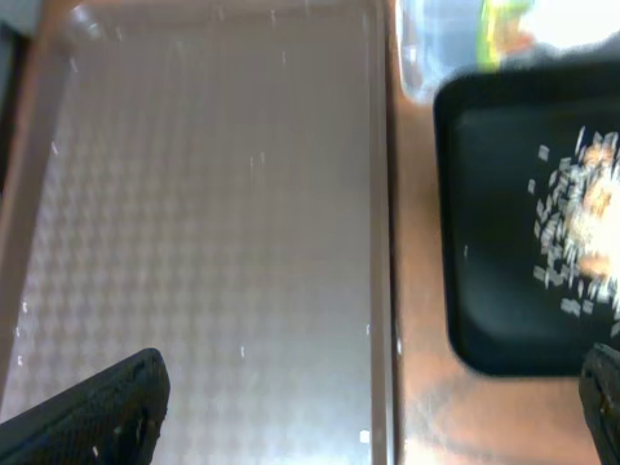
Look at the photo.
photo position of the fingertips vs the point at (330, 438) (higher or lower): Higher
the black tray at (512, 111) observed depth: 11.6 inches
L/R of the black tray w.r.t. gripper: Right
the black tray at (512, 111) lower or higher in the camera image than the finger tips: Higher
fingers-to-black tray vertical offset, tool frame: Up by 1.0 inches
